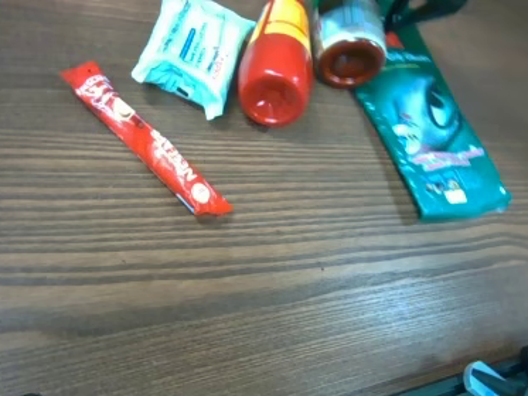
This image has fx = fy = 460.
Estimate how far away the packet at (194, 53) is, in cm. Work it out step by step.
True size ~ 6.6 cm
Edges: (152, 35), (233, 71)
Size in pixels = sqrt((233 - 152)**2 + (71 - 35)**2) = 89 px
Distance from the camera = focal length * true size / size in pixels = 460 * 6.6 / 89 = 34.1 cm
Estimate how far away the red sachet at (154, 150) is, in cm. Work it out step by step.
True size ~ 14.7 cm
Edges: (76, 68), (214, 214)
Size in pixels = sqrt((214 - 76)**2 + (214 - 68)**2) = 201 px
Distance from the camera = focal length * true size / size in pixels = 460 * 14.7 / 201 = 33.6 cm
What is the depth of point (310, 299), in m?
0.35
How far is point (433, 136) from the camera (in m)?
0.46
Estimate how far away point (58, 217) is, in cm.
30.0
